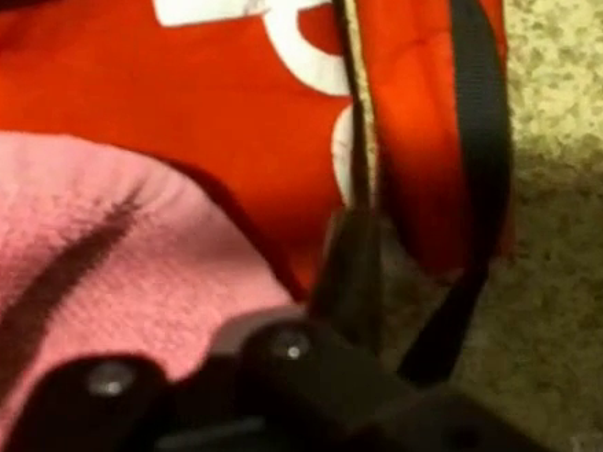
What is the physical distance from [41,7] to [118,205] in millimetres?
43

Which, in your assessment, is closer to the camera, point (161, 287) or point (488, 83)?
point (161, 287)

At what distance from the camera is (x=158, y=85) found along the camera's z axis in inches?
8.77

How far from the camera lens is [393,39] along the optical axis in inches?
10.08

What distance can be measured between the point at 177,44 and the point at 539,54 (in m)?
0.10

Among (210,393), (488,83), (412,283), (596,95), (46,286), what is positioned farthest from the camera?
(412,283)

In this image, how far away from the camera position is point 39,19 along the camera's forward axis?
0.675ft

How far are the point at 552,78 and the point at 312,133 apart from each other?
2.90 inches

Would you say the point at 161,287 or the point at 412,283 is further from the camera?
the point at 412,283

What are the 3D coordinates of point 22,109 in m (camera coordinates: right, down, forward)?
(-0.053, -0.023, 0.205)

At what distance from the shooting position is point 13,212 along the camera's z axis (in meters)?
0.20

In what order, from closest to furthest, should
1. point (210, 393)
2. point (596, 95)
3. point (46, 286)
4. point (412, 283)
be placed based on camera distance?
point (210, 393) → point (46, 286) → point (596, 95) → point (412, 283)

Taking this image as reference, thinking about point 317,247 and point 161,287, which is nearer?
point 161,287

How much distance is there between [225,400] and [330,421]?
0.02m

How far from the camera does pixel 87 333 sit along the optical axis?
0.712ft

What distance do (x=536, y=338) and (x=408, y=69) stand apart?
0.09 m

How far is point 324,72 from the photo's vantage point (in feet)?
0.82

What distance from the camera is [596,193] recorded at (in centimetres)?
28.1

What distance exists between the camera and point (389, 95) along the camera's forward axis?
0.858 ft

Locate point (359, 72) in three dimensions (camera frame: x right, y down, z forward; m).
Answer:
(0.016, -0.042, 0.273)

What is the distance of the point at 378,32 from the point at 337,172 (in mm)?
38

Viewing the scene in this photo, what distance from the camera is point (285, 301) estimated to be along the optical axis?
0.743 ft

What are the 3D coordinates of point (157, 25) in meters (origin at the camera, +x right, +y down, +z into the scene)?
(-0.031, -0.044, 0.223)
